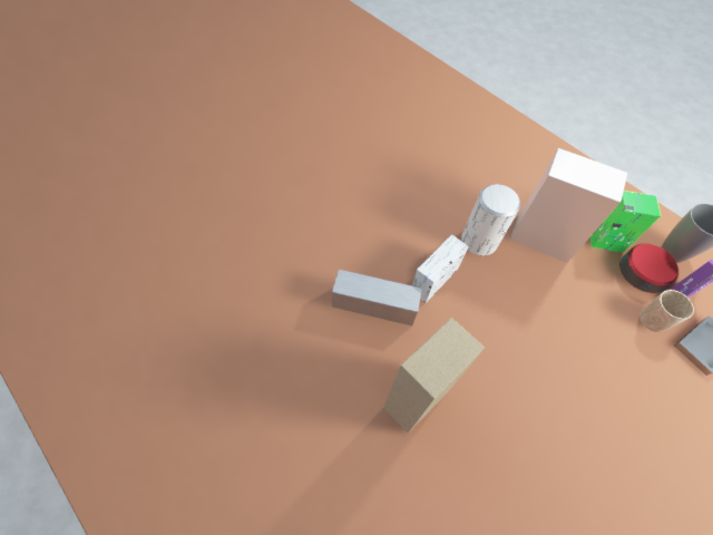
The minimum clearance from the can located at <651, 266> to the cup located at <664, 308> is 2.5 cm.
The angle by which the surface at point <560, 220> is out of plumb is 0 degrees.
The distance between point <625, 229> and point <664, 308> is 14.6 cm.
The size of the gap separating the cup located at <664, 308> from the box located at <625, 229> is 10.8 cm.
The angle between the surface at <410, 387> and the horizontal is 90 degrees.
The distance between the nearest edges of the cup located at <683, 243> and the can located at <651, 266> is 1.4 cm.
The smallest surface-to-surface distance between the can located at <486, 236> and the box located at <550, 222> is 2.5 cm.
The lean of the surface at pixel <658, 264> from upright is 90 degrees.
